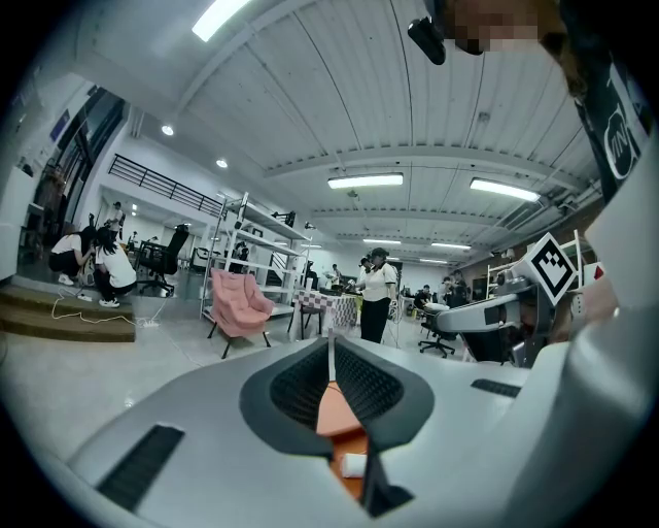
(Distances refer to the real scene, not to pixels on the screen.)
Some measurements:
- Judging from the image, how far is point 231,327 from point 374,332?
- Roughly 175.2 centimetres in a straight line.
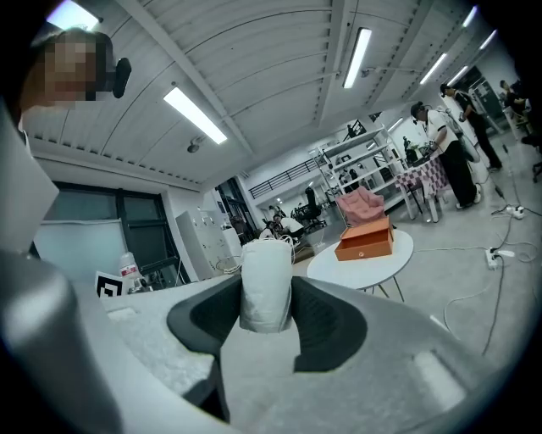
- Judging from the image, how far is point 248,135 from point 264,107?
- Roughly 75.1 centimetres in a straight line.
